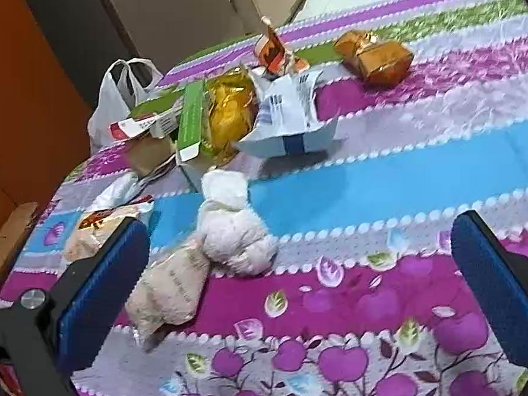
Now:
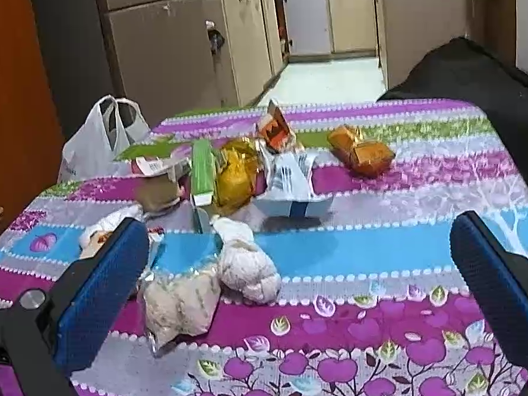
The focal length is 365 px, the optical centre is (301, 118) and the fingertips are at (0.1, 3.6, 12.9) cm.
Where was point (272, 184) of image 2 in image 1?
[259, 119]
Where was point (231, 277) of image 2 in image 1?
[210, 250]
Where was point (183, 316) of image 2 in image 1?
[159, 306]
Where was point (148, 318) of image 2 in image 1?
[127, 311]
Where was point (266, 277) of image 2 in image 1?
[253, 244]
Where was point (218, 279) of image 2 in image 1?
[201, 252]
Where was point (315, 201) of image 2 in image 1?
[311, 131]
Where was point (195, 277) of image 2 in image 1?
[173, 254]
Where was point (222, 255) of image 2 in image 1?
[199, 223]
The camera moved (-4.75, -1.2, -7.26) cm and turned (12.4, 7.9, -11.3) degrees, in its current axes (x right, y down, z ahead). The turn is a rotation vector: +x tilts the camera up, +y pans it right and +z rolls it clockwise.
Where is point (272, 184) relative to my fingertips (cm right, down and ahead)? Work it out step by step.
Same point in image 1: (259, 119)
Lens distortion: small
Without the rotation = (259, 119) rotated by (-12.4, -7.9, 11.3) degrees = (198, 186)
Shift in x = 198 − 272 = -74 px
Pixels from centre = 198 − 301 = -103 px
Depth = (focal length × move right − pixels from centre × move ahead) / shift = (365 × (-4.75) − (-103) × (-7.26)) / (-74) = (-1733.75 − 747.78) / (-74) = -2481.53 / (-74) = 33.5 cm
Right of the camera = (x − centre x) × depth / focal length = (272 − 301) × 33.5 / 365 = -2.7 cm
Down from the camera = (y − centre y) × depth / focal length = (184 − 118) × 33.5 / 365 = 6.1 cm
Offset = (right, down, depth) − fingertips = (-2.7, 6.1, 33.5) − (0.1, 3.6, 12.9) = (-2.8, 2.5, 20.6) cm
Would the fingertips close on that exact spot? no
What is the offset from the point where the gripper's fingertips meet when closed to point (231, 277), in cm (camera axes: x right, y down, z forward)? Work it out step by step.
Same point in image 1: (210, 250)
Lens distortion: large, but it mostly cancels out here
Without the rotation = (210, 250) rotated by (-12.4, -7.9, 11.3) degrees = (104, 328)
Shift in x = 104 − 231 = -127 px
Pixels from centre = 104 − 301 = -197 px
Depth = (focal length × move right − pixels from centre × move ahead) / shift = (365 × (-4.75) − (-197) × (-7.26)) / (-127) = (-1733.75 − 1430.22) / (-127) = -3163.97 / (-127) = 24.9 cm
Right of the camera ≈ -5.2 cm
Down from the camera ≈ 11.8 cm
Offset = (right, down, depth) − fingertips = (-5.2, 11.8, 24.9) − (0.1, 3.6, 12.9) = (-5.3, 8.2, 12.0) cm
Would the fingertips close on that exact spot? no
